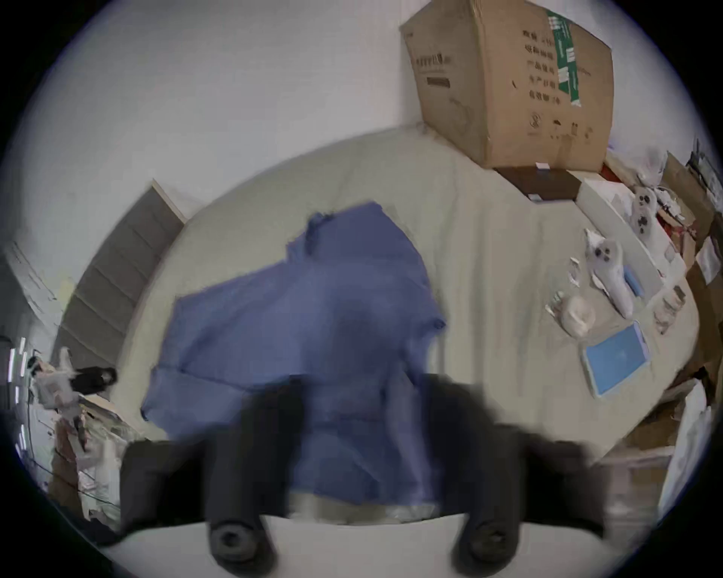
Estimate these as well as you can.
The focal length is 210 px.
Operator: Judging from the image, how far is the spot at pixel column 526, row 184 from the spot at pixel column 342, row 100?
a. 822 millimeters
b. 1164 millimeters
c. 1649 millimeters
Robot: a
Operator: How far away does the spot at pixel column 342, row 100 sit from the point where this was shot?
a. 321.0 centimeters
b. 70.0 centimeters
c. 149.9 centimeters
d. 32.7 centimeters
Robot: b
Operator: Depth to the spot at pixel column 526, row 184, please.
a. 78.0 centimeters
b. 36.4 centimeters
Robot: b
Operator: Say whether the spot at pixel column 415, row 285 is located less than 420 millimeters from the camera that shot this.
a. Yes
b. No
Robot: a
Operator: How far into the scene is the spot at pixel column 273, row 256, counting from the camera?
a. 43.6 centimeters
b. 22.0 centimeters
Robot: a
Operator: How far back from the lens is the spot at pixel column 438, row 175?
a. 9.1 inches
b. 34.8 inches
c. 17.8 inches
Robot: c
